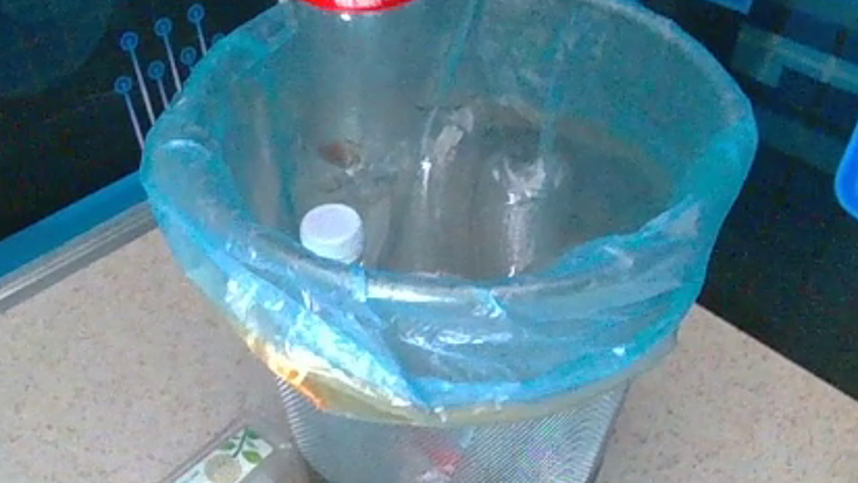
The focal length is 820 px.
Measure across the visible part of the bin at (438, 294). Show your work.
Actual span ≈ 26.0 cm
Edges: (182, 90), (656, 360)
Apparent span = √((656 - 182)² + (360 - 90)²) = 546 px
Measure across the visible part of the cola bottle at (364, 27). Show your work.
Actual span ≈ 5.5 cm
Edges: (302, 28), (420, 27)
Apparent span = √((420 - 302)² + (28 - 27)²) = 118 px
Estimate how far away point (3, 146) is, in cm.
73.2
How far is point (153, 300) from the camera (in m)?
0.70
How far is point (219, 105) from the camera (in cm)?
40.0
